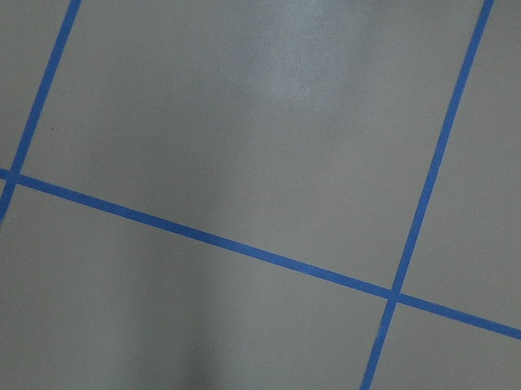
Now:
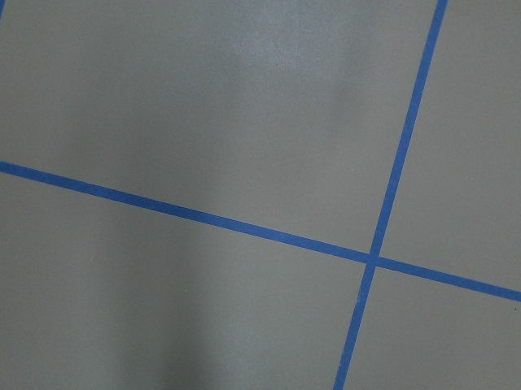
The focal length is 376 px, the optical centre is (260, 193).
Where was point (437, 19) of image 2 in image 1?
[464, 73]
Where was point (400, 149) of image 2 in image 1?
[424, 192]
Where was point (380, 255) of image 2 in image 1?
[401, 292]
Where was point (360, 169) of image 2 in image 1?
[386, 209]
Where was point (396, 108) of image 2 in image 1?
[422, 153]
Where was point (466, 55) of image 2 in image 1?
[489, 108]
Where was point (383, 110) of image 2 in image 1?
[410, 154]
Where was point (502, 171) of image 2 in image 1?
out of view
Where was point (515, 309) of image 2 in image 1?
out of view
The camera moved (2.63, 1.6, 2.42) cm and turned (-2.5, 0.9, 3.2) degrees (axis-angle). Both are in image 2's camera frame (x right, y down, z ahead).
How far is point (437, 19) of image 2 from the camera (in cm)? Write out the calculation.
Match in image 1: (464, 73)
Lens distortion: small
Without the rotation = (464, 73) rotated by (2.5, -0.9, -3.2) degrees = (452, 45)
Parallax in y = 45 − 19 = 26 px
Pixels from centre = 45 − 193 = -148 px
Depth = (focal length × move down − pixels from centre × move ahead) / parallax = (376 × 1.6 − (-148) × 2.42) / 26 = (601.6 − (-358.16)) / 26 = 959.76 / 26 = 36.9 cm
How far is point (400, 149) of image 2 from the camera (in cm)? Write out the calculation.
Match in image 1: (424, 192)
Lens distortion: small
Without the rotation = (424, 192) rotated by (2.5, -0.9, -3.2) degrees = (417, 167)
Parallax in y = 167 − 149 = 18 px
Pixels from centre = 167 − 193 = -26 px
Depth = (focal length × move down − pixels from centre × move ahead) / parallax = (376 × 1.6 − (-26) × 2.42) / 18 = (601.6 − (-62.92)) / 18 = 664.52 / 18 = 36.9 cm
